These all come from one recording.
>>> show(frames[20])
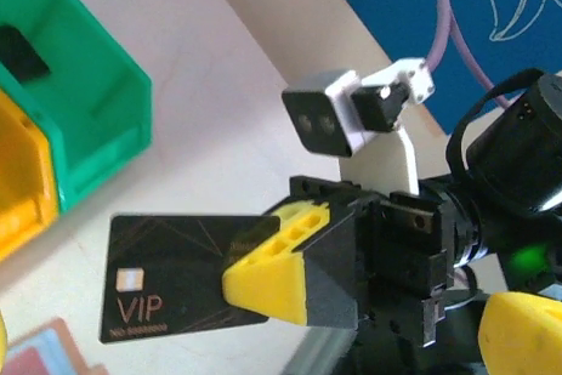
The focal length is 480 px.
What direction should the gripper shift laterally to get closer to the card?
Left.
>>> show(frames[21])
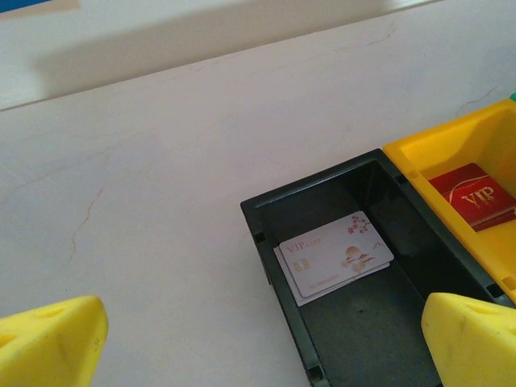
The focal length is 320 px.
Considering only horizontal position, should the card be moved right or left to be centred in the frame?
Left.
